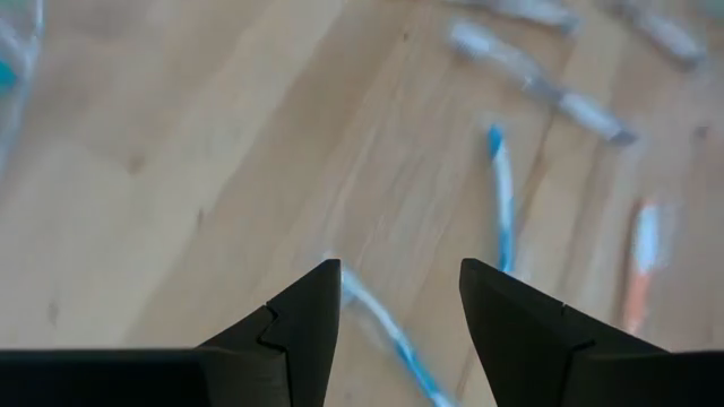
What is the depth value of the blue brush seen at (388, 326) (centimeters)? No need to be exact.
23

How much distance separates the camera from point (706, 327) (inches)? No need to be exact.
11

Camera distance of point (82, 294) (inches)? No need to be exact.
8

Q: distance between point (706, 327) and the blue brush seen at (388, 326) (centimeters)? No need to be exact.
26

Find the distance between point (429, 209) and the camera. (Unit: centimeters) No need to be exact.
25

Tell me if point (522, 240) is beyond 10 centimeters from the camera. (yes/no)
yes

